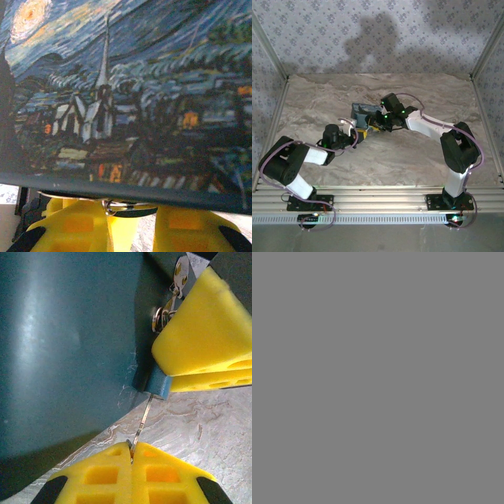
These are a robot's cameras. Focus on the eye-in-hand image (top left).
1. What's the camera's distance to point (168,213)?
[a] 0.071 metres [b] 0.144 metres
[a] 0.071 metres
2. Estimate the camera's range to point (216,233).
[a] 0.059 metres [b] 0.104 metres
[a] 0.059 metres
3. Camera-to-point (161,219) range?
[a] 0.244 metres [b] 0.131 metres [c] 0.070 metres
[c] 0.070 metres
4. Would you say point (83,219) lies more than 0.2 metres from where the camera is?
[a] No [b] Yes
[a] No
5. what depth is point (99,212) at
[a] 0.041 metres [b] 0.230 metres [c] 0.073 metres [d] 0.130 metres
[c] 0.073 metres
6. what is distance between point (161,219) and point (99,212)
[a] 0.103 metres [b] 0.221 metres [c] 0.022 metres [d] 0.048 metres
[c] 0.022 metres
7. So is point (47,230) further from the camera than 0.04 metres, would you say?
[a] Yes [b] No
[a] Yes
